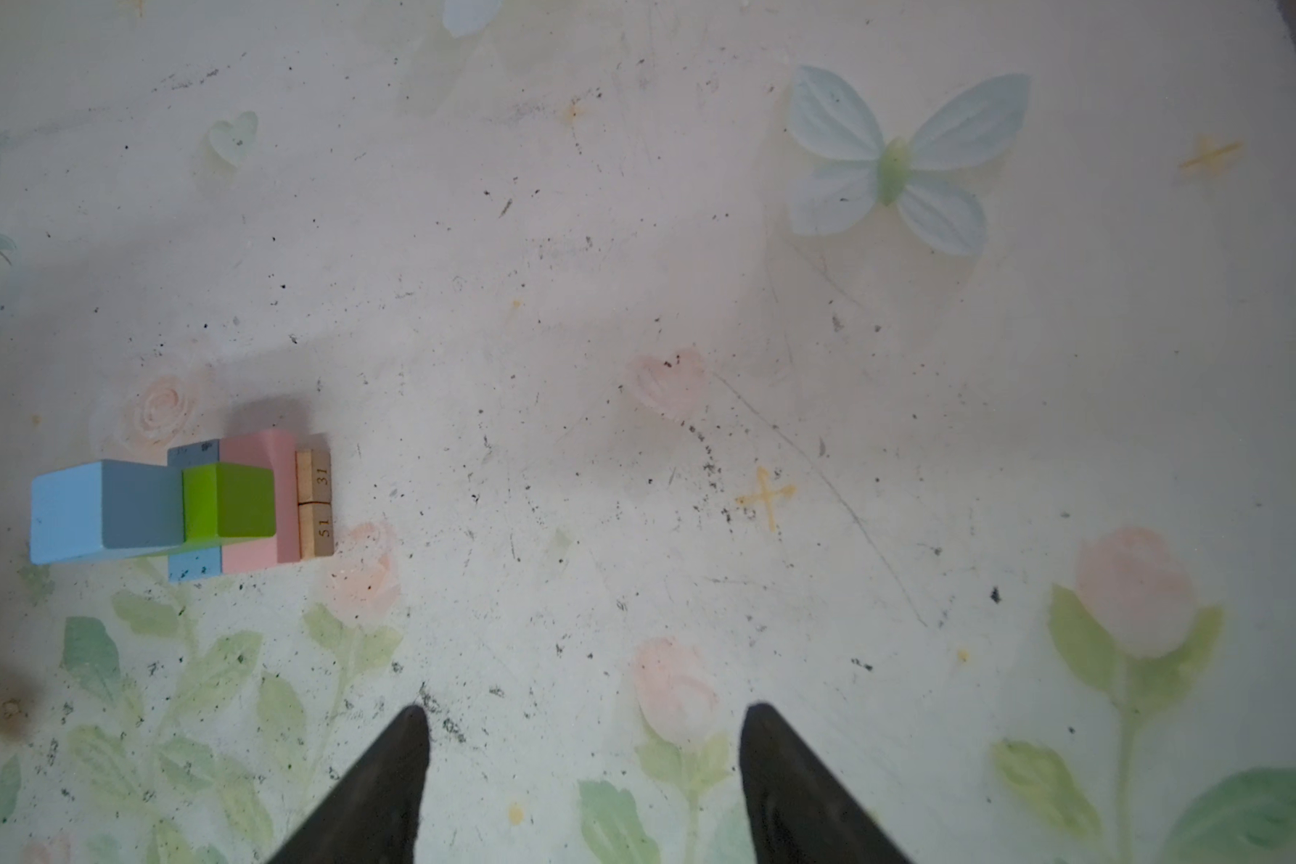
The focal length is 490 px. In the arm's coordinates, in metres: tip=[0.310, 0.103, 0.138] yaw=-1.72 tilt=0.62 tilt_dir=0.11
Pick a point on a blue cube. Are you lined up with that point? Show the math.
Blue cube: pixel (108, 508)
Going straight down, the gripper lands at: (632, 612)
Offset right in the image ≈ -0.173 m
Offset up in the image ≈ 0.044 m
Image right, in the arm's axes = (cos(yaw), sin(yaw)) = (cos(-1.72), sin(-1.72)) = (-0.149, -0.989)
Image up, in the arm's axes = (-sin(yaw), cos(yaw)) = (0.989, -0.149)
Move = offset right · image right + offset up · image up = -0.173 · (-0.149, -0.989) + 0.044 · (0.989, -0.149) = (0.069, 0.165) m
Target = tip + move = (0.310, 0.103) + (0.069, 0.165) = (0.379, 0.268) m
Length of the move = √(0.069² + 0.165²) = 0.179 m
Lined up (within 0.02 m)? 0.179 ≥ 0.02, so no
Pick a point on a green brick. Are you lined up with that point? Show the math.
Green brick: pixel (229, 493)
Going straight down, the gripper lands at: (632, 612)
Offset right in the image ≈ -0.160 m
Offset up in the image ≈ 0.051 m
Image right, in the arm's axes = (cos(yaw), sin(yaw)) = (cos(-1.72), sin(-1.72)) = (-0.149, -0.989)
Image up, in the arm's axes = (-sin(yaw), cos(yaw)) = (0.989, -0.149)
Move = offset right · image right + offset up · image up = -0.160 · (-0.149, -0.989) + 0.051 · (0.989, -0.149) = (0.074, 0.151) m
Target = tip + move = (0.310, 0.103) + (0.074, 0.151) = (0.384, 0.254) m
Length of the move = √(0.074² + 0.151²) = 0.168 m
Lined up (within 0.02 m)? 0.168 ≥ 0.02, so no
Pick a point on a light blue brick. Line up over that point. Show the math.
Light blue brick: pixel (190, 566)
Going straight down, the gripper lands at: (632, 612)
Offset right in the image ≈ -0.201 m
Offset up in the image ≈ 0.021 m
Image right, in the arm's axes = (cos(yaw), sin(yaw)) = (cos(-1.72), sin(-1.72)) = (-0.149, -0.989)
Image up, in the arm's axes = (-sin(yaw), cos(yaw)) = (0.989, -0.149)
Move = offset right · image right + offset up · image up = -0.201 · (-0.149, -0.989) + 0.021 · (0.989, -0.149) = (0.051, 0.196) m
Target = tip + move = (0.310, 0.103) + (0.051, 0.196) = (0.361, 0.299) m
Length of the move = √(0.051² + 0.196²) = 0.203 m
Lined up before moving (within 0.02 m)? 0.203 ≥ 0.02, so no
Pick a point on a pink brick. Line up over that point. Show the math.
Pink brick: pixel (263, 448)
Going straight down, the gripper lands at: (632, 612)
Offset right in the image ≈ -0.169 m
Offset up in the image ≈ 0.072 m
Image right, in the arm's axes = (cos(yaw), sin(yaw)) = (cos(-1.72), sin(-1.72)) = (-0.149, -0.989)
Image up, in the arm's axes = (-sin(yaw), cos(yaw)) = (0.989, -0.149)
Move = offset right · image right + offset up · image up = -0.169 · (-0.149, -0.989) + 0.072 · (0.989, -0.149) = (0.096, 0.156) m
Target = tip + move = (0.310, 0.103) + (0.096, 0.156) = (0.406, 0.259) m
Length of the move = √(0.096² + 0.156²) = 0.183 m
Lined up before moving (within 0.02 m)? 0.183 ≥ 0.02, so no
